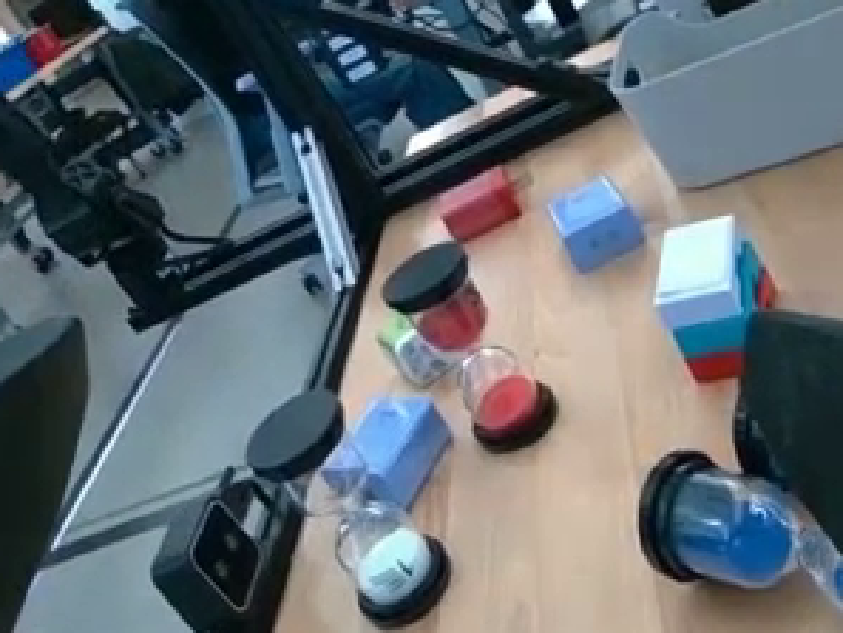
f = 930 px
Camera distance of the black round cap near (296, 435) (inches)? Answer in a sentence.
In this image, the depth of the black round cap near (296, 435) is roughly 15.1 inches.

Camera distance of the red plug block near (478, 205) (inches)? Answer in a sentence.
In this image, the depth of the red plug block near (478, 205) is roughly 27.5 inches.

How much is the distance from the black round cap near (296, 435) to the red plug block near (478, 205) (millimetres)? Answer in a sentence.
The estimated distance from the red plug block near (478, 205) to the black round cap near (296, 435) is 352 millimetres.

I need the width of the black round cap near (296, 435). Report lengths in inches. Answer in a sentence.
To fit around the black round cap near (296, 435), the fingers should spread 1.7 inches.

